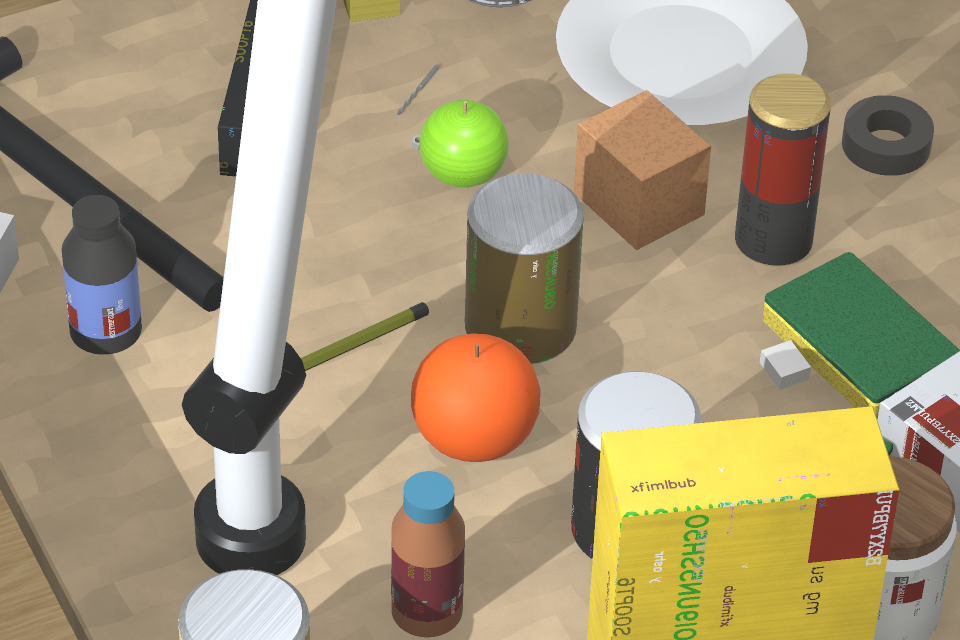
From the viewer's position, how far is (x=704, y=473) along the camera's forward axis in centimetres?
177.7

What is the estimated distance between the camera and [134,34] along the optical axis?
2361 millimetres

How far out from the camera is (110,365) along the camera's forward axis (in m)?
2.132

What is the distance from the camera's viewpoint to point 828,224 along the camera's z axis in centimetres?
223.9

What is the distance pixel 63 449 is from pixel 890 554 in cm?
53.6

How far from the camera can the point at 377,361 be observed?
7.019 ft

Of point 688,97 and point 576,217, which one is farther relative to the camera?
point 688,97

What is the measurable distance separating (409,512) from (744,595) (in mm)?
215

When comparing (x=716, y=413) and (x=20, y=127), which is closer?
(x=716, y=413)

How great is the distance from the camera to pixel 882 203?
2254mm

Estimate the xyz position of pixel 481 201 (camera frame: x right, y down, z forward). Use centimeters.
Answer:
(0.1, -7.6, 208.8)

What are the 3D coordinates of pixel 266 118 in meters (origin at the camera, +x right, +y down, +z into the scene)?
(-0.113, -0.107, 1.730)

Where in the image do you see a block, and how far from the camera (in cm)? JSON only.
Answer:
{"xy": [785, 364], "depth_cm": 212.9}

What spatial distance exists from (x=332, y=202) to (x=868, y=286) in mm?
372

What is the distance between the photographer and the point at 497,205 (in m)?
2.086

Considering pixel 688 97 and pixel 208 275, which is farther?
pixel 688 97

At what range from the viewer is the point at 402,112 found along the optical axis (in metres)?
2.306

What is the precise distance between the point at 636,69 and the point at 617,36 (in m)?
0.038
